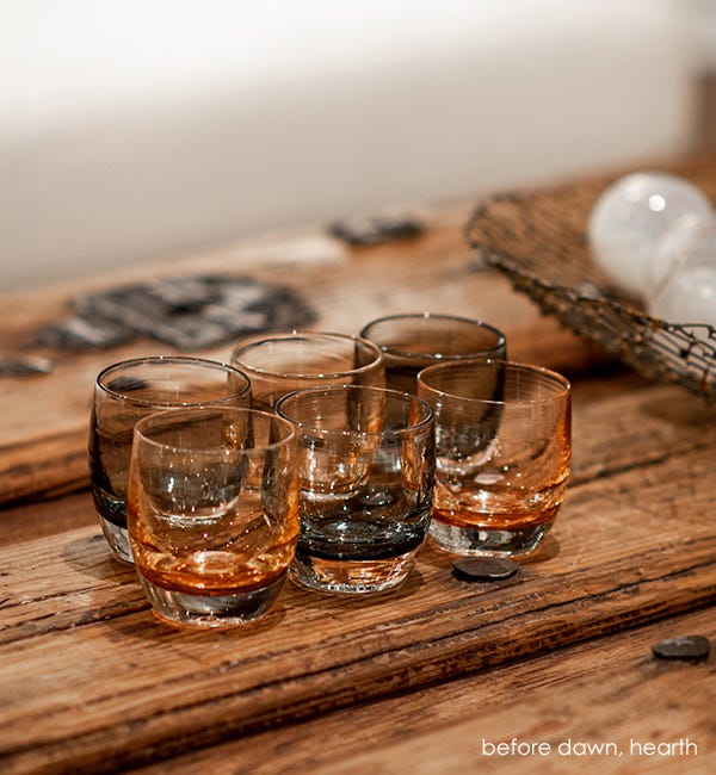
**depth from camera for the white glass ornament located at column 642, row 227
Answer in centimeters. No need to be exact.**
123

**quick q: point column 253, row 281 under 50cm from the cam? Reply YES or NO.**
NO.

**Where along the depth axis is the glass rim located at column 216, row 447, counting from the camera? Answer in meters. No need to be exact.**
0.87

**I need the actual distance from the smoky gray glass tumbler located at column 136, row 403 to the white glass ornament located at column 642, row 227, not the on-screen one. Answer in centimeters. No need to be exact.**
48

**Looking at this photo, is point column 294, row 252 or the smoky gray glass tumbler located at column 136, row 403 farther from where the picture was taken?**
point column 294, row 252

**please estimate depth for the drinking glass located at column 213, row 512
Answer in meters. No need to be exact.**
0.84

